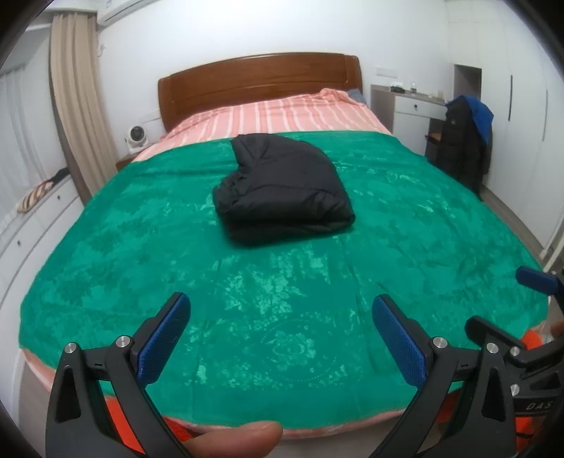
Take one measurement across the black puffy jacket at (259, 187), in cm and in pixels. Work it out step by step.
Physical size ≈ 26.2 cm
Edge pixels: (212, 195), (338, 176)
Size in the image = √((338 − 212)² + (195 − 176)²) = 127 px
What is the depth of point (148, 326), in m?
0.08
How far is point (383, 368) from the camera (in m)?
0.21
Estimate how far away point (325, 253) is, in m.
0.37
